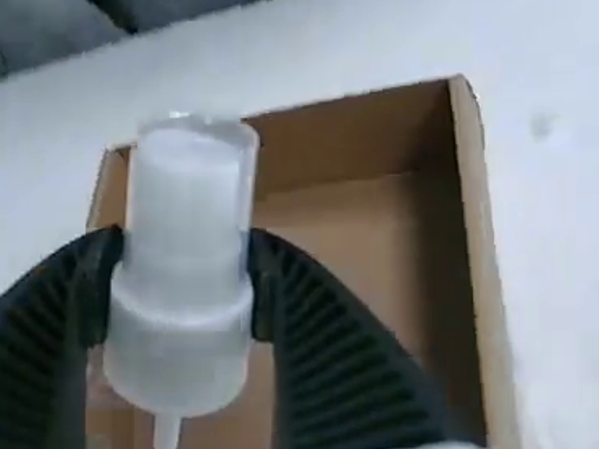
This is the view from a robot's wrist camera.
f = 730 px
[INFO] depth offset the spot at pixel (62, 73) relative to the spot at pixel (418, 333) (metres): 0.197
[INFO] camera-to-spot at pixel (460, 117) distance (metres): 0.274
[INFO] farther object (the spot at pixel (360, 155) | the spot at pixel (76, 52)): spot at pixel (76, 52)
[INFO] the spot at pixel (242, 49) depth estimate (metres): 0.439
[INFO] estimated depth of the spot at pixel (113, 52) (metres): 0.479
